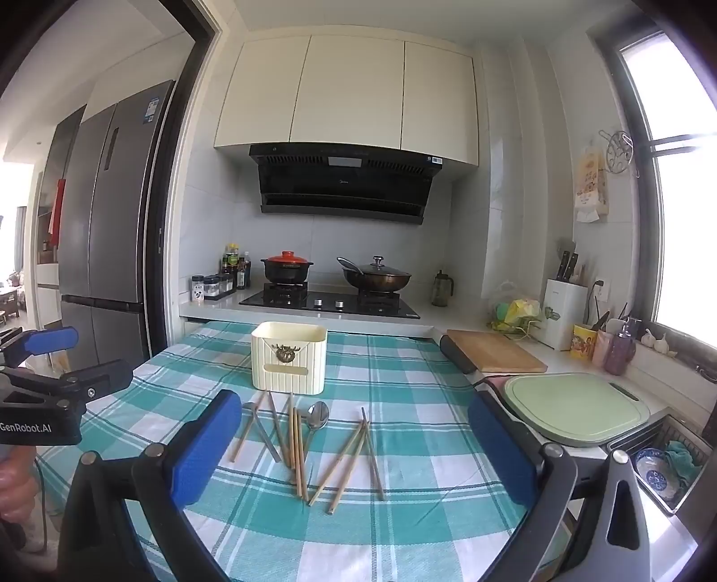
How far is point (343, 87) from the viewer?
979 mm

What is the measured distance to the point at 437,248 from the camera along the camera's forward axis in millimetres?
1526

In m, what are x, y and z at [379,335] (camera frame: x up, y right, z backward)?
(-0.094, 0.096, -1.013)

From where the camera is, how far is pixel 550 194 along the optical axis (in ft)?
2.700

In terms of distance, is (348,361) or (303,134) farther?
(303,134)

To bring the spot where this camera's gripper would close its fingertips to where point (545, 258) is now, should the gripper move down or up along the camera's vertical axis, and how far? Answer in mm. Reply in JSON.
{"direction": "up", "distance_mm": 240}

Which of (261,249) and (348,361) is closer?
(348,361)

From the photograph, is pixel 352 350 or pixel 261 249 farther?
pixel 261 249

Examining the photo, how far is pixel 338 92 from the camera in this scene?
986mm

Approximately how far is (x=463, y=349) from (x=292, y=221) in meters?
1.171

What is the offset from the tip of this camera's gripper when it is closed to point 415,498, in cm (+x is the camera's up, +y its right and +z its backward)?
(-22.5, 8.5, -18.1)

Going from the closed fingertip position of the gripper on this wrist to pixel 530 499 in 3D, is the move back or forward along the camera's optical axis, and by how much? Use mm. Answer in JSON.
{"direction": "back", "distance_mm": 75}

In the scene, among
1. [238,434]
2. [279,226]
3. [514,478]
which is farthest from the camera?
[279,226]

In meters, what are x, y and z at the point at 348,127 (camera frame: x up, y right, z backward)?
(0.806, -0.019, -1.029)

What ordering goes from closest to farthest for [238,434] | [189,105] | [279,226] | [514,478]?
[514,478]
[238,434]
[189,105]
[279,226]

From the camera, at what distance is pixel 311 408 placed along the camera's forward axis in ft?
1.633

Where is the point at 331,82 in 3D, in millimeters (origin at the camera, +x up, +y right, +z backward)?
(1077, -103, -971)

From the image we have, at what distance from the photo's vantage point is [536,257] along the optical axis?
0.931 m

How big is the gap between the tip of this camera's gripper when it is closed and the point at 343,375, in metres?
0.572

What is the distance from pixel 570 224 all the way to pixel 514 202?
0.897 ft

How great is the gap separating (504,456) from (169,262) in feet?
3.716

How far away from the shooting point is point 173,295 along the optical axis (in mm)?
926

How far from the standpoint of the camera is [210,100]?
2.777ft

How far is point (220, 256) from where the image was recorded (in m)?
1.355

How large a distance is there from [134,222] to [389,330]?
114.9 centimetres

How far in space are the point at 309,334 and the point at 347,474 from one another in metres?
0.374

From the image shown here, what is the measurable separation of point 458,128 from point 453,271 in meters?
0.759
